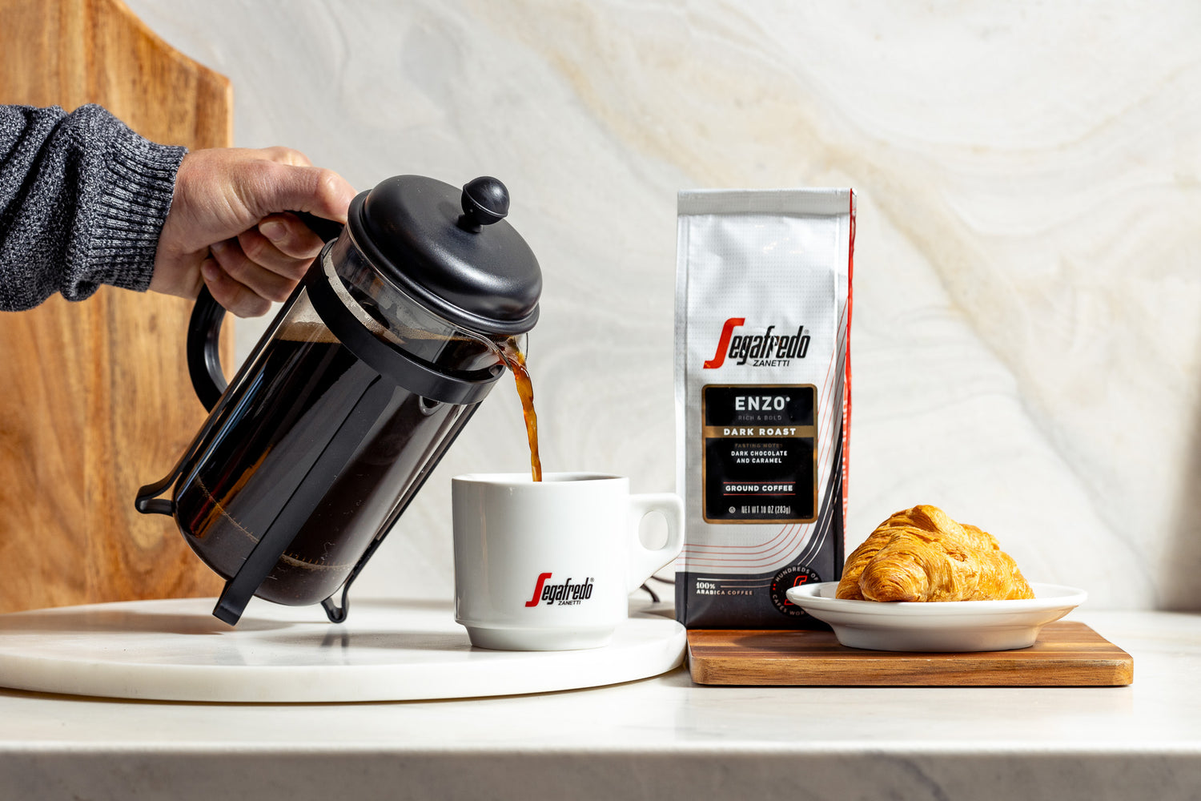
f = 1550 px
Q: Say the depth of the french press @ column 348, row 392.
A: 73.3 cm.
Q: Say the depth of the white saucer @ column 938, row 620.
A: 70.5 cm.
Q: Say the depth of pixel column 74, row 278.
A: 83.3 cm.
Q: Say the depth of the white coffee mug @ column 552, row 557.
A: 70.9 cm.
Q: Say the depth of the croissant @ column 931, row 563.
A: 72.9 cm.
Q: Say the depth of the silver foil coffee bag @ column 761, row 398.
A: 83.1 cm.
